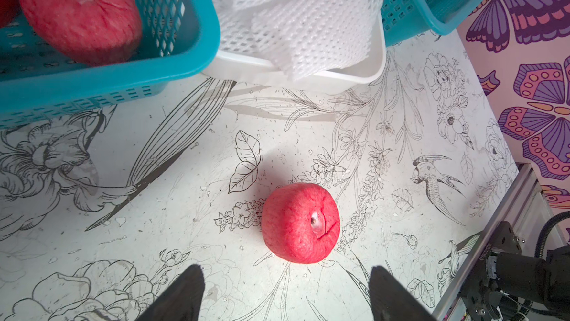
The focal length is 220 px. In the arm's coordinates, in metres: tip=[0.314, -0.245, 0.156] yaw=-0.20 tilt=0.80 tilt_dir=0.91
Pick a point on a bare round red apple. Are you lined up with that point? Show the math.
Bare round red apple: pixel (299, 211)
Where the gripper would land if lowered vertically: (229, 238)
Gap right in the image ≈ 0.045 m
Gap up in the image ≈ 0.025 m
Image right, in the arm's axes = (cos(yaw), sin(yaw)) = (cos(-0.20), sin(-0.20)) = (0.980, -0.199)
Image up, in the arm's axes = (-sin(yaw), cos(yaw)) = (0.199, 0.980)
Move = gap right · image right + gap up · image up = 0.045 · (0.980, -0.199) + 0.025 · (0.199, 0.980) = (0.049, 0.016) m
New position = tip + move = (0.314, -0.245) + (0.049, 0.016) = (0.363, -0.229) m
Distance to move = √(0.049² + 0.016²) = 0.052 m
Lined up (within 0.02 m)? 0.052 ≥ 0.02, so no
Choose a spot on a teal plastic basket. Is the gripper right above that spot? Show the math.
Teal plastic basket: pixel (40, 86)
Where the gripper would land if lowered vertically: (229, 238)
Gap right in the image ≈ -0.110 m
Gap up in the image ≈ 0.080 m
Image right, in the arm's axes = (cos(yaw), sin(yaw)) = (cos(-0.20), sin(-0.20)) = (0.980, -0.199)
Image up, in the arm's axes = (-sin(yaw), cos(yaw)) = (0.199, 0.980)
Move = gap right · image right + gap up · image up = -0.110 · (0.980, -0.199) + 0.080 · (0.199, 0.980) = (-0.092, 0.100) m
New position = tip + move = (0.314, -0.245) + (-0.092, 0.100) = (0.222, -0.145) m
Distance to move = √((-0.092)² + 0.100²) = 0.136 m
Lined up (within 0.02 m)? 0.136 ≥ 0.02, so no
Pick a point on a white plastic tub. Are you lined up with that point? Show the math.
White plastic tub: pixel (221, 68)
Where the gripper would land if lowered vertically: (229, 238)
Gap right in the image ≈ -0.023 m
Gap up in the image ≈ 0.153 m
Image right, in the arm's axes = (cos(yaw), sin(yaw)) = (cos(-0.20), sin(-0.20)) = (0.980, -0.199)
Image up, in the arm's axes = (-sin(yaw), cos(yaw)) = (0.199, 0.980)
Move = gap right · image right + gap up · image up = -0.023 · (0.980, -0.199) + 0.153 · (0.199, 0.980) = (0.008, 0.155) m
New position = tip + move = (0.314, -0.245) + (0.008, 0.155) = (0.322, -0.090) m
Distance to move = √(0.008² + 0.155²) = 0.155 m
Lined up (within 0.02 m)? 0.155 ≥ 0.02, so no
